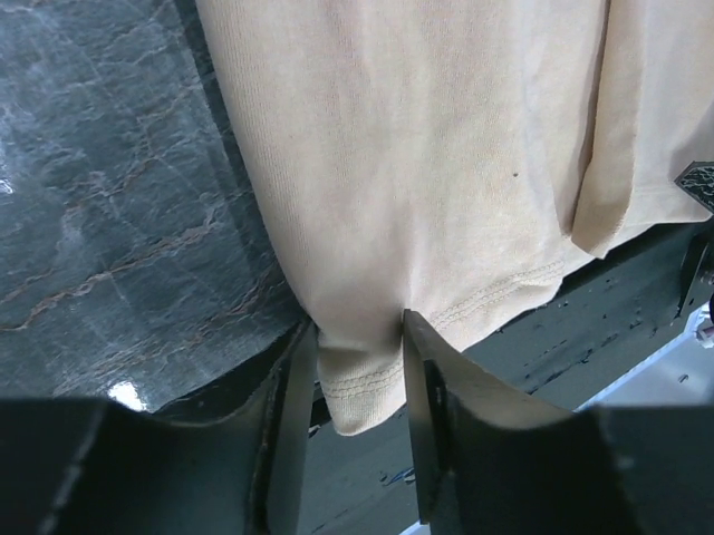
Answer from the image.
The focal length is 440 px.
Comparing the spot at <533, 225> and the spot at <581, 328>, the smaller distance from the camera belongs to the spot at <533, 225>.
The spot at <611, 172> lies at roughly 6.9 inches from the camera.
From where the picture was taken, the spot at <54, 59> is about 3.5 inches away.
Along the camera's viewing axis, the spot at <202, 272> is 4.9 inches out.
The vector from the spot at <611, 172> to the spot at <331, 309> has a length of 5.0 inches.
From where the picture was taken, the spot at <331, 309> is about 5.4 inches away.
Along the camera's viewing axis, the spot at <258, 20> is 3.9 inches out.
